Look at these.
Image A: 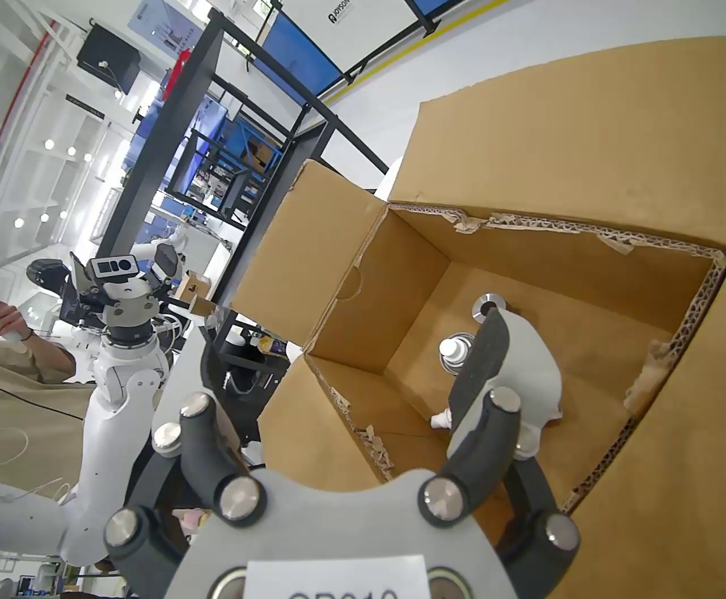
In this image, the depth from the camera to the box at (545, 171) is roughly 7.5 inches.
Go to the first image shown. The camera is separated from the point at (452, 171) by 10.5 inches.
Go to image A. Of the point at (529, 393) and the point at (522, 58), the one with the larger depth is the point at (522, 58).
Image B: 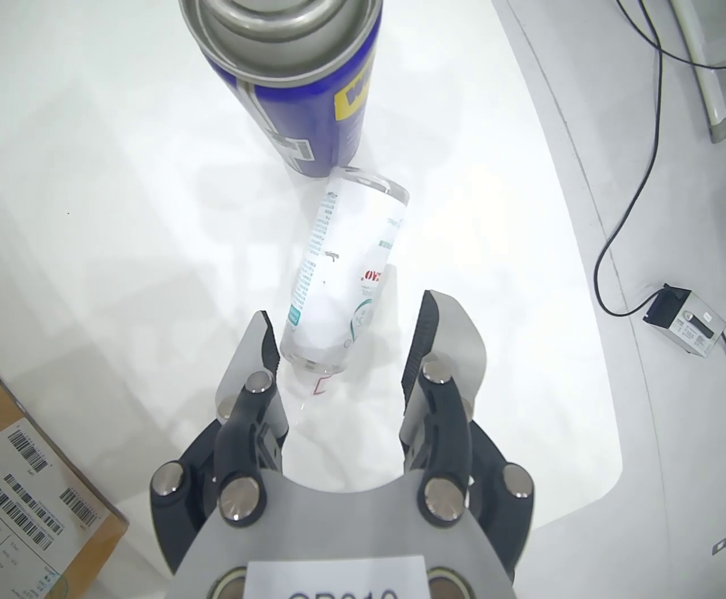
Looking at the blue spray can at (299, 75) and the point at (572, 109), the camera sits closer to the blue spray can at (299, 75).
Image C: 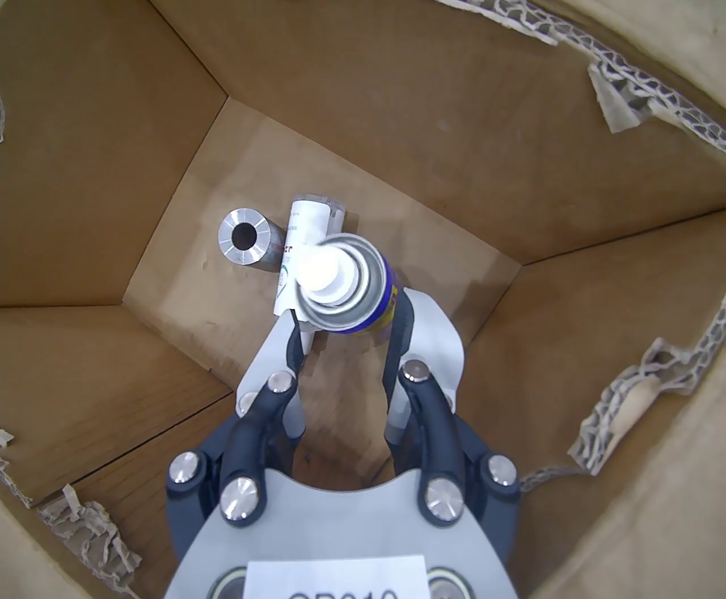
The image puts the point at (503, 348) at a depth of 6.4 inches.
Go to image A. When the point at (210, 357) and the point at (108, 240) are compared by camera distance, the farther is the point at (108, 240).
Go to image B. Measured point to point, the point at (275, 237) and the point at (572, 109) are 36.3 inches apart.
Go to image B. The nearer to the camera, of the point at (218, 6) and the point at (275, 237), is the point at (218, 6).
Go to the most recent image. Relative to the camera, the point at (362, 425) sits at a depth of 8.7 inches.
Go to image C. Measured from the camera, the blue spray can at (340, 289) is 4.2 inches away.
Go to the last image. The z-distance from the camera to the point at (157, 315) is 9.6 inches.
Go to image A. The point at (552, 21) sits 49.5 inches from the camera.
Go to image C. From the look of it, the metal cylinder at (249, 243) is 7.7 inches from the camera.
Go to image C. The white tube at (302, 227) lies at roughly 7.3 inches from the camera.
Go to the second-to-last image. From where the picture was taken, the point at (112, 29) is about 4.8 inches away.
